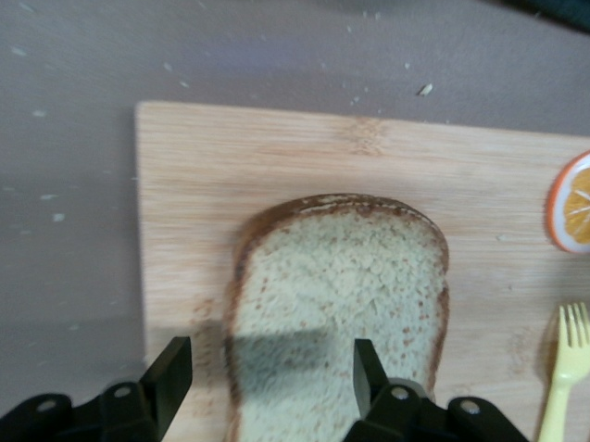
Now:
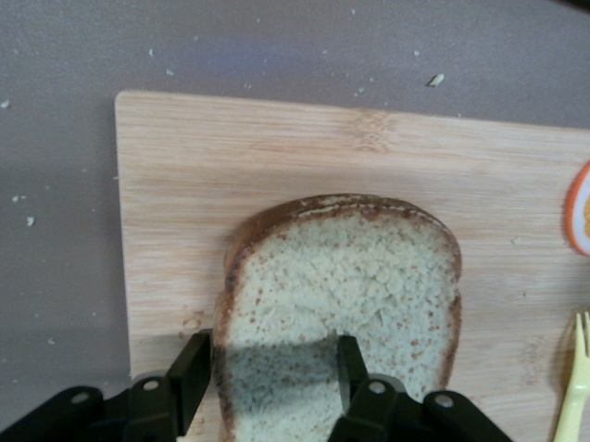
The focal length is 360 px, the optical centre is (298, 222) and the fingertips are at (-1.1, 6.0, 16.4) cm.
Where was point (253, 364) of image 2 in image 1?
[258, 347]
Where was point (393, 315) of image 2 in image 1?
[386, 304]
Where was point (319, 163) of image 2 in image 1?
[318, 165]
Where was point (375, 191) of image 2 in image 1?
[369, 191]
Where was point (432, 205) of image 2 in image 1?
[421, 204]
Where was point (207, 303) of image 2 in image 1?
[217, 292]
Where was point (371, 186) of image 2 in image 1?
[366, 186]
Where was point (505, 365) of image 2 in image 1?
[493, 354]
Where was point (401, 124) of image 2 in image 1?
[392, 130]
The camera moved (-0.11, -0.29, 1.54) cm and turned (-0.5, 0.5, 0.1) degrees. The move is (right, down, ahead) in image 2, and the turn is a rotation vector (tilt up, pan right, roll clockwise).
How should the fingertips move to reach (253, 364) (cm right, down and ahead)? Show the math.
Same point in image 1: (258, 347)
Lens distortion: small
Without the rotation = (258, 347) rotated by (0.5, -0.5, -0.1) degrees = (255, 344)
Parallax in y = 344 - 364 = -20 px
Pixels from centre = 344 - 222 = 122 px
Depth = (focal length × move down - pixels from centre × move ahead) / parallax = (360 × (-0.29) - 122 × 1.54) / (-20) = (-104.4 - 187.88) / (-20) = -292.28 / (-20) = 14.6 cm
Right of the camera = (x - centre x) × depth / focal length = (253 - 298) × 14.6 / 360 = -1.8 cm
Down from the camera = (y - centre y) × depth / focal length = (364 - 222) × 14.6 / 360 = 5.8 cm
Offset = (right, down, depth) - fingertips = (-1.8, 5.8, 14.6) - (-1.1, 6.0, 16.4) = (-0.7, -0.2, -1.8) cm
Between the fingers? yes
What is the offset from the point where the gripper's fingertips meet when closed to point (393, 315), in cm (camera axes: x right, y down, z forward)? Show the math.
Same point in image 1: (386, 304)
Lens distortion: small
Without the rotation = (386, 304) rotated by (0.5, -0.5, -0.1) degrees = (383, 300)
Parallax in y = 300 - 315 = -15 px
Pixels from centre = 300 - 222 = 78 px
Depth = (focal length × move down - pixels from centre × move ahead) / parallax = (360 × (-0.29) - 78 × 1.54) / (-15) = (-104.4 - 120.12) / (-15) = -224.52 / (-15) = 15.0 cm
Right of the camera = (x - centre x) × depth / focal length = (393 - 298) × 15.0 / 360 = 4.0 cm
Down from the camera = (y - centre y) × depth / focal length = (315 - 222) × 15.0 / 360 = 3.9 cm
Offset = (right, down, depth) - fingertips = (4.0, 3.9, 15.0) - (-1.1, 6.0, 16.4) = (5.1, -2.1, -1.4) cm
Between the fingers? no
